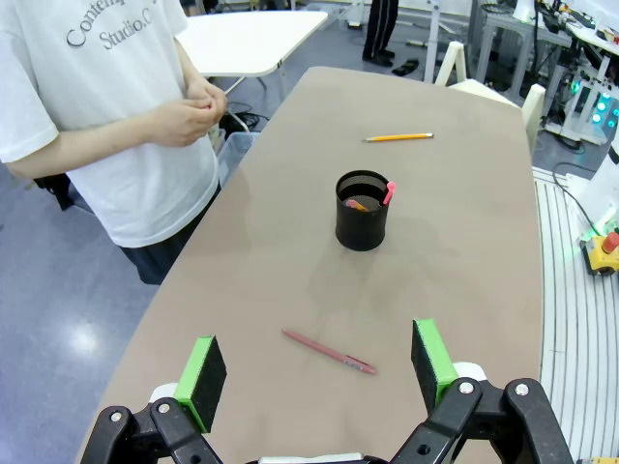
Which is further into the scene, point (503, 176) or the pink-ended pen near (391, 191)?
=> point (503, 176)
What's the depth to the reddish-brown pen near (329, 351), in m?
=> 0.461 m
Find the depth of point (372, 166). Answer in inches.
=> 26.4 in
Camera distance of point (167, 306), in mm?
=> 518 mm
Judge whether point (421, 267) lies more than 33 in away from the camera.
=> no
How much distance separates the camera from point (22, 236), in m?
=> 1.918 m
